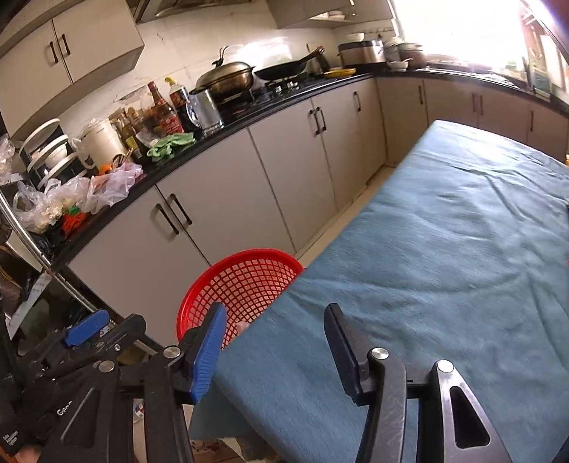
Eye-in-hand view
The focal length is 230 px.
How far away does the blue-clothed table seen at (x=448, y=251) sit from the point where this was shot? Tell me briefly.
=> It's about 19.1 cm away.
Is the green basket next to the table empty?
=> The basket next to the table is red, not green, and it looks mostly empty.
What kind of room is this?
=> A kitchen
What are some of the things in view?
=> Red basket, covered table, cabinets, pots, bottles, plastic bags
